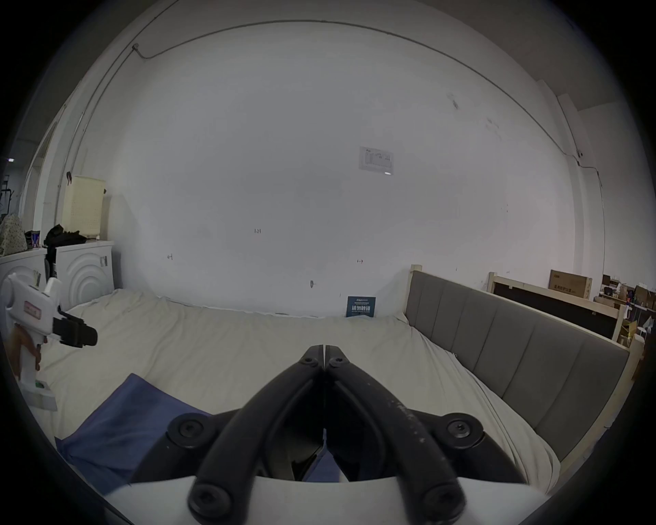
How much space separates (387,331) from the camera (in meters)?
0.900

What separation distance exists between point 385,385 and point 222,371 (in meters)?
0.506

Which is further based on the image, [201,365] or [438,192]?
[438,192]

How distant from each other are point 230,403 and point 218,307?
32.82 inches

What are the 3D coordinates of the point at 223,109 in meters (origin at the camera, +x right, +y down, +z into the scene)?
(-0.710, -1.046, 0.921)

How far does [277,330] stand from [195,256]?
2.352 feet

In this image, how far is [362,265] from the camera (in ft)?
3.732

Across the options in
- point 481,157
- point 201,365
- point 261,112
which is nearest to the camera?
point 201,365

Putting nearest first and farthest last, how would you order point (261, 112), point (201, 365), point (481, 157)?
point (201, 365), point (261, 112), point (481, 157)

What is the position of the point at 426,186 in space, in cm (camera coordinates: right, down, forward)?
(65.1, -51.0, 111.7)

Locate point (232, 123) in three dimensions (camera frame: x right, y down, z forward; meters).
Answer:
(-0.621, -0.906, 0.947)

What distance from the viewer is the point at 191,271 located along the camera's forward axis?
1041mm

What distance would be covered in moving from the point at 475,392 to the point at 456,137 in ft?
5.368

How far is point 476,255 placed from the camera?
3.949 ft

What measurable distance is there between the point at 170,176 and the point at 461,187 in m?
2.051

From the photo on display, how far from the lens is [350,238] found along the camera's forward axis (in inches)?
43.88

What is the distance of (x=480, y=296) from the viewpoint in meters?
0.534

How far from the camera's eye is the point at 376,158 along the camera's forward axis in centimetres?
107.1

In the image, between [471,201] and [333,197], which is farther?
[471,201]

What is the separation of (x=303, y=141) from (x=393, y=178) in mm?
602

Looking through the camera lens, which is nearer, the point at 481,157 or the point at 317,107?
the point at 317,107

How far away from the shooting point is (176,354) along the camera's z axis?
0.487 m

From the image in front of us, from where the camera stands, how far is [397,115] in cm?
104.1
